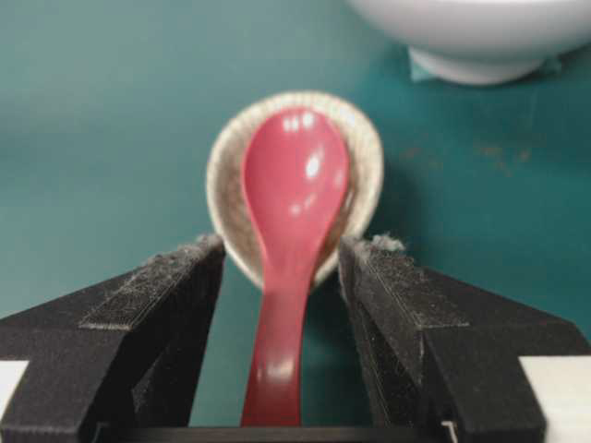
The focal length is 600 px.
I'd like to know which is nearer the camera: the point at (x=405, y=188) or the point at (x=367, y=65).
The point at (x=405, y=188).
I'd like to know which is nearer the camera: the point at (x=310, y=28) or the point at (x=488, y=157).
The point at (x=488, y=157).
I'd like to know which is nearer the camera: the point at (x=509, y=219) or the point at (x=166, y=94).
The point at (x=509, y=219).
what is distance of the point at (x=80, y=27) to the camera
13.4in.
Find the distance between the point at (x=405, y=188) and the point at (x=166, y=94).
5.1in.
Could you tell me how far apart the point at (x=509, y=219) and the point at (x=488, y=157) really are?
1.3in.
